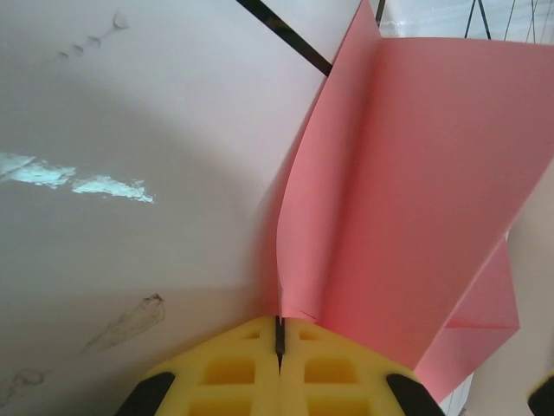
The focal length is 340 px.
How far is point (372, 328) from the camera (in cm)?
10.7
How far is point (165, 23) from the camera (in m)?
0.060
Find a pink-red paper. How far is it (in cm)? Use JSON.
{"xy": [426, 149], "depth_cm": 10.3}
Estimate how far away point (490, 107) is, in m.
0.093
